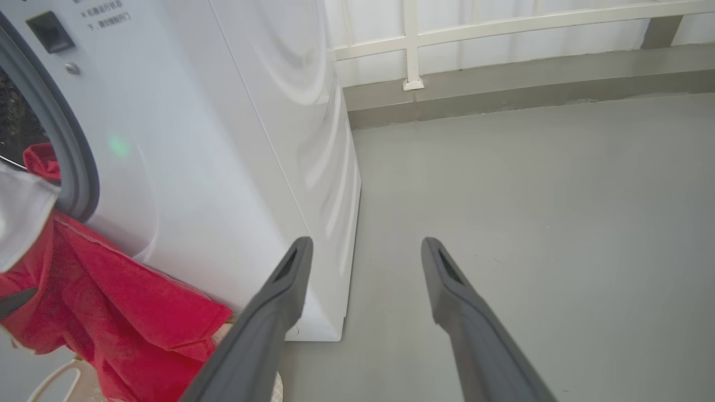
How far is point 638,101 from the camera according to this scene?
0.775 m

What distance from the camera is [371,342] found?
0.438 metres

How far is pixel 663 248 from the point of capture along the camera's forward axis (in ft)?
1.476

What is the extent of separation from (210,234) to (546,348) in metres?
0.465

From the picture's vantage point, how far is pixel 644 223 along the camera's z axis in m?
0.493

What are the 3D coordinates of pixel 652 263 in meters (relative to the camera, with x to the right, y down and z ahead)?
(0.493, 0.103, 0.435)

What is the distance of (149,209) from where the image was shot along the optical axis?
264 mm

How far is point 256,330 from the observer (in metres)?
0.065

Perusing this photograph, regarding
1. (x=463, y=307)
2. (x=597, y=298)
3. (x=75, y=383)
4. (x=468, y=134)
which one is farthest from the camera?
(x=468, y=134)

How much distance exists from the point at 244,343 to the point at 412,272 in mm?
486

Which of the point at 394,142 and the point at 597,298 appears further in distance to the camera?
the point at 394,142

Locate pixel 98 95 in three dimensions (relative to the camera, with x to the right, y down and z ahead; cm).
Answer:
(-19.1, -7.9, 19.1)

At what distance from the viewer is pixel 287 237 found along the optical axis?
27.2 centimetres

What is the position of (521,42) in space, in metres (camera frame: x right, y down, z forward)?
(0.585, -0.571, 0.953)

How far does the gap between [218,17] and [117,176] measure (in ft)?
0.584

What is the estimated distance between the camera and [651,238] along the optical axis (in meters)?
0.468

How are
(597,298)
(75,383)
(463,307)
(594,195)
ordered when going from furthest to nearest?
(594,195), (597,298), (75,383), (463,307)

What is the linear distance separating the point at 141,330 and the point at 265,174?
23.8 cm

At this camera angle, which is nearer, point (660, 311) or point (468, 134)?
point (660, 311)

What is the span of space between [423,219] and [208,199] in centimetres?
47.3

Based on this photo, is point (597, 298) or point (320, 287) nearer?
point (320, 287)

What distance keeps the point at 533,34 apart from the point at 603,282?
2.950 feet

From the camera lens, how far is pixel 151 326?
0.297 meters
